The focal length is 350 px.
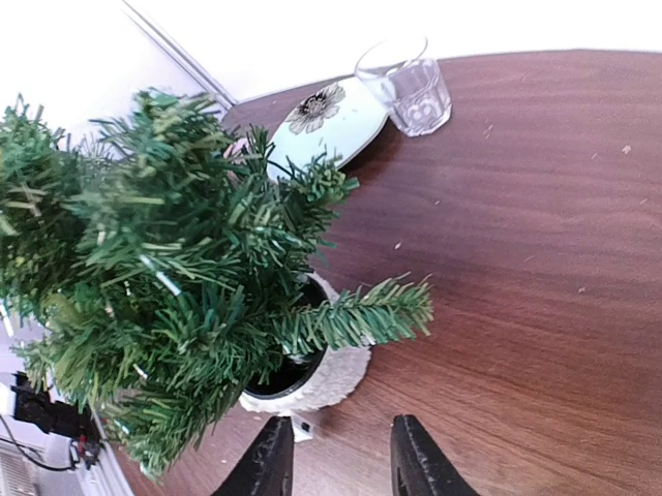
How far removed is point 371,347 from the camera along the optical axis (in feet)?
0.89

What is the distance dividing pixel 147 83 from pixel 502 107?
737 millimetres

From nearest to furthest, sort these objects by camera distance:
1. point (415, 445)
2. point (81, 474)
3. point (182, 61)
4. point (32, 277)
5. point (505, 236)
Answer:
point (415, 445) < point (32, 277) < point (505, 236) < point (81, 474) < point (182, 61)

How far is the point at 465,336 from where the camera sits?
0.23 metres

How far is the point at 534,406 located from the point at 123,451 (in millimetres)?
506

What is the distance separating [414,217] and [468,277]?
82 millimetres

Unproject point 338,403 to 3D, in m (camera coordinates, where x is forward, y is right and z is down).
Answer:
(0.260, 0.002, 0.125)

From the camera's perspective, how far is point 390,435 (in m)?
0.23

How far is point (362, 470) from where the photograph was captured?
0.720 ft

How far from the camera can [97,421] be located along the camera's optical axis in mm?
449

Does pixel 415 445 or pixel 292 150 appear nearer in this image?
pixel 415 445

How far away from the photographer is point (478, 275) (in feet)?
0.82

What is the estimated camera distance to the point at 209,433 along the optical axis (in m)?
0.31

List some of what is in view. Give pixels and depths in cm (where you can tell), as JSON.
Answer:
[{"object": "plate", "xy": [325, 119], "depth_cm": 47.1}, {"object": "clear glass cup", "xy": [405, 83]}, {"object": "tree", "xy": [176, 269], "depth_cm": 11.0}]

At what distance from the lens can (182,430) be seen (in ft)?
0.43

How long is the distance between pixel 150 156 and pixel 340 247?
0.835 feet

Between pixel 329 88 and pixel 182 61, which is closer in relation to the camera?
pixel 329 88

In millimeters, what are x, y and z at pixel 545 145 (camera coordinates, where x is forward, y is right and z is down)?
(267, 188, -91)
